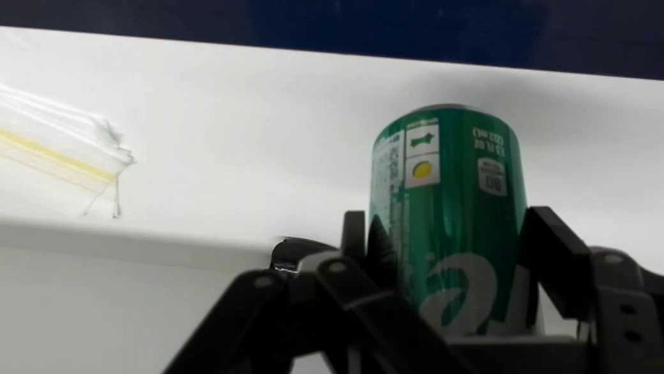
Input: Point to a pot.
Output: not in view
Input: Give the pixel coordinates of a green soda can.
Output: (456, 169)
